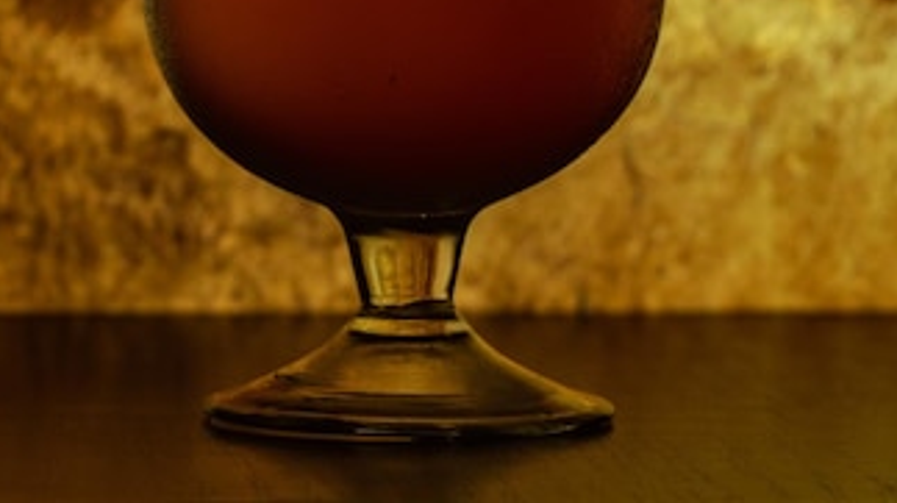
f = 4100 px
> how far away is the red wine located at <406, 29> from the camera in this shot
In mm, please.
659 millimetres or so.
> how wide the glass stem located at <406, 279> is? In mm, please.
Approximately 17 millimetres.
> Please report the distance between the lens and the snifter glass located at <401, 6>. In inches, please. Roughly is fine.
Its depth is about 26 inches.
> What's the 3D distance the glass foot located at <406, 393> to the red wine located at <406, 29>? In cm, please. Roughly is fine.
It's about 6 centimetres.
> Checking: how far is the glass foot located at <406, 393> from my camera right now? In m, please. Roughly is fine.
Its depth is about 0.67 metres.
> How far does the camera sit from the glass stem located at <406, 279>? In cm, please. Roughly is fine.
69 centimetres, roughly.
